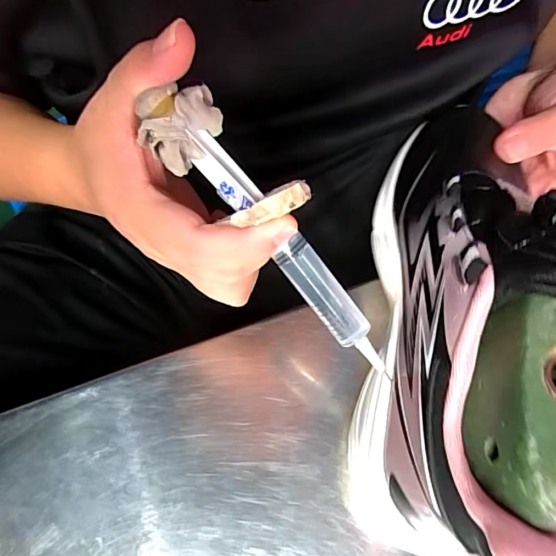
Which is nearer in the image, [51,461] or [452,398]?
[452,398]

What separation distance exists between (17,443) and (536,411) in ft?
0.849

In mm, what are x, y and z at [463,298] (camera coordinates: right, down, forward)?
(71, 8, 169)

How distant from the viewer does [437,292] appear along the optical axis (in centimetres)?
18.8

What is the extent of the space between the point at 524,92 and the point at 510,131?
7.2 centimetres

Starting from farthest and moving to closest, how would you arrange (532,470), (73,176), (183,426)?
(183,426), (73,176), (532,470)

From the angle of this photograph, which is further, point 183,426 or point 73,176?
point 183,426

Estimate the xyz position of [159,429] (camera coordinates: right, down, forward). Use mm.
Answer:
(-68, 88, 254)

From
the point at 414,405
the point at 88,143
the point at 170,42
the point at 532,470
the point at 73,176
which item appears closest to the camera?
the point at 532,470

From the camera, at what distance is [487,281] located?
0.163m

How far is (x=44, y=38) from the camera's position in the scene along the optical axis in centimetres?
23.6

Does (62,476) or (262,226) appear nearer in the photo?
(262,226)

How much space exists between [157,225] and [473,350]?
0.438 ft

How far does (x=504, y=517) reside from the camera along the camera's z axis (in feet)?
0.457

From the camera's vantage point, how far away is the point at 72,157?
22.2 centimetres

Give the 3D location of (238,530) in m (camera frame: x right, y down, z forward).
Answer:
(-0.020, 0.132, 0.229)

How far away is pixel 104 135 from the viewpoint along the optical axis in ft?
0.638

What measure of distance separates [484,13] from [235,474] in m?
0.282

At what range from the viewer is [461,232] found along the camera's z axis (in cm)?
19.0

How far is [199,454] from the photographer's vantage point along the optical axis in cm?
24.7

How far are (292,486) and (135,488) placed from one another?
8.5 centimetres

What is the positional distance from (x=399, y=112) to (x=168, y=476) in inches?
9.92

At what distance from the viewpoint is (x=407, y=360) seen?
0.196 meters
